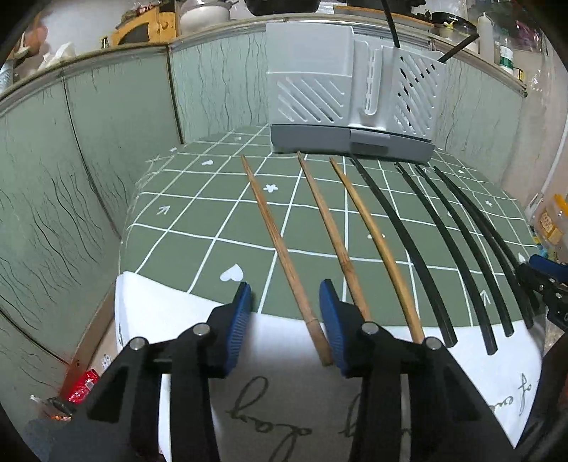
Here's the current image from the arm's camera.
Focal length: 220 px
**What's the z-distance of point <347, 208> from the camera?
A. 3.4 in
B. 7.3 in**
B.

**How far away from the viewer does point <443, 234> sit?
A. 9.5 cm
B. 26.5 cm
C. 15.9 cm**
C.

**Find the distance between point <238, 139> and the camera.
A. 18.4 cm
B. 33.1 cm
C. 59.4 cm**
B.

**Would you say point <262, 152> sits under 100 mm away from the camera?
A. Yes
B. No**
B.

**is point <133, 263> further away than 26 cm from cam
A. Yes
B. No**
B.

